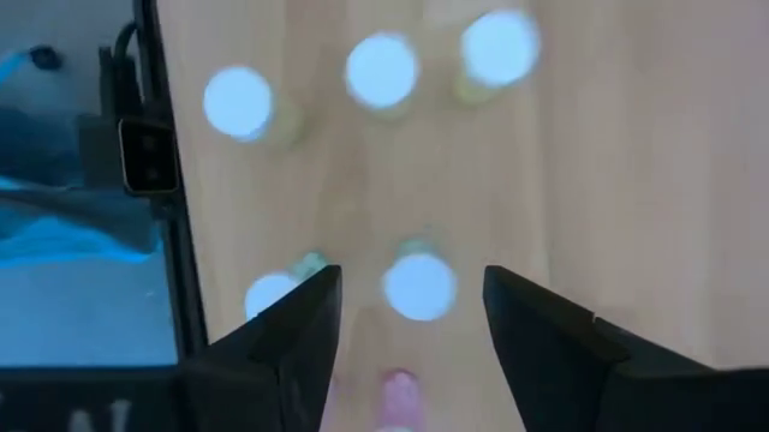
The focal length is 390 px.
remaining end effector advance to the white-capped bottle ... 33 mm
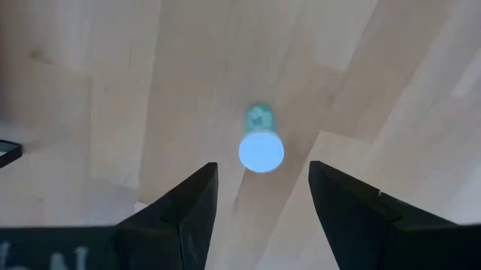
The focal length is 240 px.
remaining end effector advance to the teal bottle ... 31 mm
